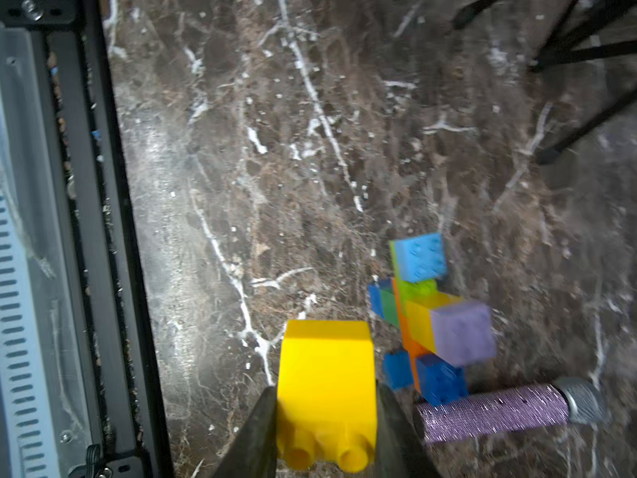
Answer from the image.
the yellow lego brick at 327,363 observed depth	8.7 cm.
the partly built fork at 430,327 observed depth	19.0 cm.
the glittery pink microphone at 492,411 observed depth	30.8 cm.
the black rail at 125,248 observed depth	28.4 cm.
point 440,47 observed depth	34.2 cm.
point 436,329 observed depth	18.5 cm.
